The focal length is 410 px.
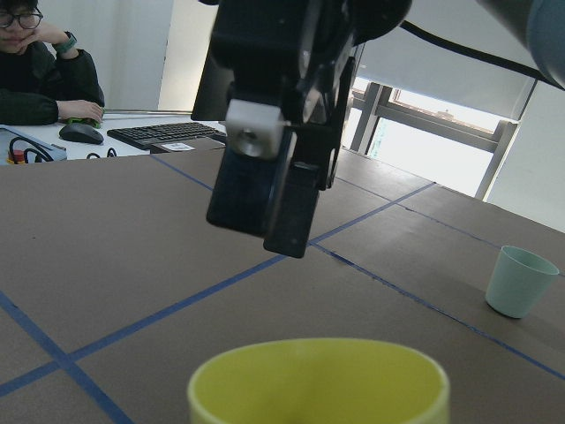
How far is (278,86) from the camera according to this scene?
12.5 cm

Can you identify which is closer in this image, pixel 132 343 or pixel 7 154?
pixel 132 343

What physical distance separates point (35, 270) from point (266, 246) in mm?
324

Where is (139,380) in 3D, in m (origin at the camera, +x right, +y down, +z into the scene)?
(-0.115, 0.134, 0.329)

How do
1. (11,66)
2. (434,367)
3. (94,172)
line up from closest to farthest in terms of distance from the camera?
(434,367)
(94,172)
(11,66)

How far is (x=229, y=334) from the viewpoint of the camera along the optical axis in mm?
406

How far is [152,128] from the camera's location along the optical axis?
1.311 metres

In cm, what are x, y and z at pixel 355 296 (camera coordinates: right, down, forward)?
(9.5, 10.8, 53.6)

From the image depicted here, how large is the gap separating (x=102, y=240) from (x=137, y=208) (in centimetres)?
11.0

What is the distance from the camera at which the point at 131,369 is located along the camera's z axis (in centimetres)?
33.7

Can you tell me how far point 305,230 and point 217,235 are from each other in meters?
0.398

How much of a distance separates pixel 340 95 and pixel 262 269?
368 mm

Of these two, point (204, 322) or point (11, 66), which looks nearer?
point (204, 322)

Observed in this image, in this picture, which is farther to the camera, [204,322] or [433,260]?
[433,260]

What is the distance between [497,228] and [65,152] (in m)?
1.016

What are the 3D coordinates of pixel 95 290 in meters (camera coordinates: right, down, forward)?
(-0.189, 0.078, 0.415)

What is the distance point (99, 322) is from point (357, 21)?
1.100 feet

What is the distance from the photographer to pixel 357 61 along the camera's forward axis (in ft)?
0.753

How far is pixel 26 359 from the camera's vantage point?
319mm

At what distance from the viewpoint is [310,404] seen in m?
0.148

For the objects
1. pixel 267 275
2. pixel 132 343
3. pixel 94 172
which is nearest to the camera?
pixel 132 343

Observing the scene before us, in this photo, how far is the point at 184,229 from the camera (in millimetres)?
582

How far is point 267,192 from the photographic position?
0.138 meters
